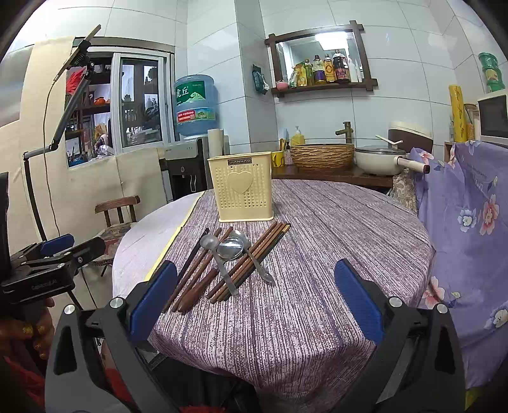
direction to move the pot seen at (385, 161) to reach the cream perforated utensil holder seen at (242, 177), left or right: left
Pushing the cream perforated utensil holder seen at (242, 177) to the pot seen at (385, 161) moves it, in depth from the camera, farther
